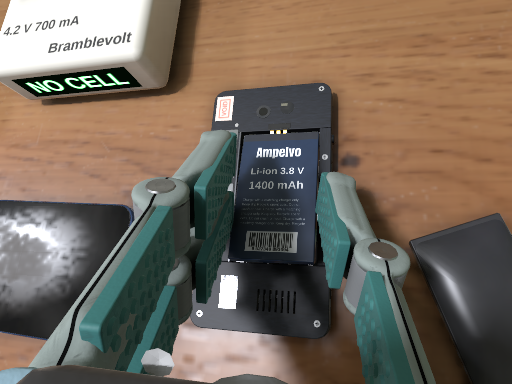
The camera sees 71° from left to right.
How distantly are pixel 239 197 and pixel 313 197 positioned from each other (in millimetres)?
33

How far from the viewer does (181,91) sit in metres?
0.207

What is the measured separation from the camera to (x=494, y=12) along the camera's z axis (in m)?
0.172

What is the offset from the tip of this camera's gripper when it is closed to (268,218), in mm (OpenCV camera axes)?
(-1, 5, 20)

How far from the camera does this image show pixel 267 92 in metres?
0.181

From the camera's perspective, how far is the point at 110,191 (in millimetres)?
199

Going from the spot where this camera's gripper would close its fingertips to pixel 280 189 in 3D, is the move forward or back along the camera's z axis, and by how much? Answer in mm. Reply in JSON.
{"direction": "forward", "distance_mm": 25}

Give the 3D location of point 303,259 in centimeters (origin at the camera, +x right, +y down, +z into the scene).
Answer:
(1.9, 2.7, 14.2)

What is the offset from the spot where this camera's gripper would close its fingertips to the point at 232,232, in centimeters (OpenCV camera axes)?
(-1.7, 1.1, 2.2)

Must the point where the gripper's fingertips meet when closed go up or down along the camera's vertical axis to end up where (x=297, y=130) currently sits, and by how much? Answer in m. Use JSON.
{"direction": "up", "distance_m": 0.036}

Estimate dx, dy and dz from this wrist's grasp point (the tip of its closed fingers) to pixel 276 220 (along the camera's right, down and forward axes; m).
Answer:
(0.002, 0.006, 0.019)

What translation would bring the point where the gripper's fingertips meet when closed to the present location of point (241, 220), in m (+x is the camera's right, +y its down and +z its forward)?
(-0.013, 0.006, 0.023)

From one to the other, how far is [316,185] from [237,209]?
3.6cm

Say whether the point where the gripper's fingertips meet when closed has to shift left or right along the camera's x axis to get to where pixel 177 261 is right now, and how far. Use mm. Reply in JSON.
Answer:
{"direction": "left", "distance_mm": 30}

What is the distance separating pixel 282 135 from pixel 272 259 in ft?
0.196

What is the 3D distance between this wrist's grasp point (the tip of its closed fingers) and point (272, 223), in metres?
0.020

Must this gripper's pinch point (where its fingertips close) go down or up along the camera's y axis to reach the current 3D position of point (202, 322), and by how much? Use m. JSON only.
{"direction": "down", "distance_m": 0.050}

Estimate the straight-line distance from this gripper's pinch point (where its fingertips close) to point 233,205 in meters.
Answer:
0.025

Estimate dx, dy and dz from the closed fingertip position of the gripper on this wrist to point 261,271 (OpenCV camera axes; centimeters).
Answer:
(-0.4, 2.8, 2.2)

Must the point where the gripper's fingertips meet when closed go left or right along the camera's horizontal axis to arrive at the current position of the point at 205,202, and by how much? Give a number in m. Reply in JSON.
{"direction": "left", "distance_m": 0.021}
